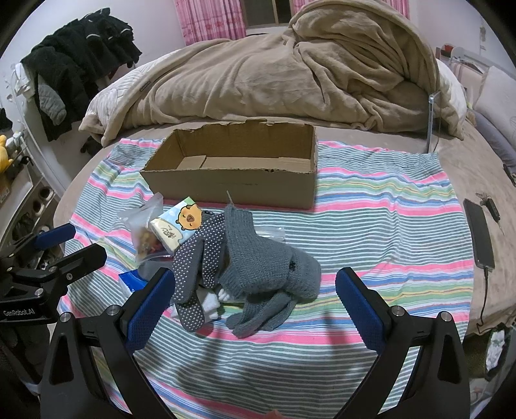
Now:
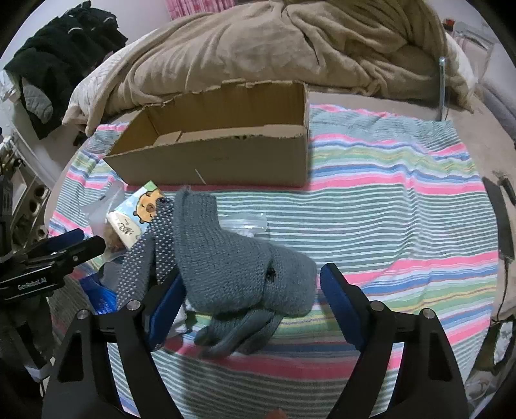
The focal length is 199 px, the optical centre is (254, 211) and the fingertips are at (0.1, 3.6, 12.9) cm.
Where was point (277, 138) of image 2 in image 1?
[296, 173]
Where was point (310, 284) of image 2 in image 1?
[317, 276]
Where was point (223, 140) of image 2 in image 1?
[255, 171]
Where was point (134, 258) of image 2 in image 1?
[186, 255]
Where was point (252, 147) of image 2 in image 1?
[276, 178]
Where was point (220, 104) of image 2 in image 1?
[243, 137]
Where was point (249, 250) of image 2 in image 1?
[278, 248]
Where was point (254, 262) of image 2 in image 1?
[282, 256]
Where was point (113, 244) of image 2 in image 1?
[150, 247]
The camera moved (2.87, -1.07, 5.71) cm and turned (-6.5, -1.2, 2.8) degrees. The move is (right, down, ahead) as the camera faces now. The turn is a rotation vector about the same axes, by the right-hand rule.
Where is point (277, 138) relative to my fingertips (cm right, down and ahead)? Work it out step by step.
Match in image 1: (296, 173)
Lens distortion: small
With the camera's turn undone = (296, 173) rotated by (6.5, 1.2, -2.8) degrees = (299, 147)
Parallax in x = 299 − 277 = 22 px
Pixels from centre = 299 − 254 = 45 px
Depth = (focal length × move right − pixels from centre × move ahead) / parallax = (199 × 2.87 − 45 × 5.71) / 22 = (571.13 − 256.95) / 22 = 314.18 / 22 = 14.3 cm
Right of the camera ≈ 1.7 cm
Down from the camera ≈ -5.6 cm
From the fingertips = (right, down, depth) − fingertips = (1.7, -5.6, 14.3) − (0.1, 3.6, 12.9) = (1.6, -9.2, 1.4) cm
If I closed now, would that point be between the fingertips? no
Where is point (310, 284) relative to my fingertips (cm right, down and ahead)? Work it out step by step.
Match in image 1: (317, 276)
Lens distortion: small
With the camera's turn undone = (317, 276) rotated by (6.5, 1.2, -2.8) degrees = (322, 249)
Parallax in y = 249 − 284 = -35 px
Pixels from centre = 249 − 211 = 38 px
Depth = (focal length × move down − pixels from centre × move ahead) / parallax = (199 × (-1.07) − 38 × 5.71) / (-35) = (-212.93 − 216.98) / (-35) = -429.91 / (-35) = 12.3 cm
Right of the camera ≈ 3.7 cm
Down from the camera ≈ 4.9 cm
From the fingertips = (right, down, depth) − fingertips = (3.7, 4.9, 12.3) − (0.1, 3.6, 12.9) = (3.6, 1.3, -0.6) cm
If I closed now, would that point be between the fingertips? maybe
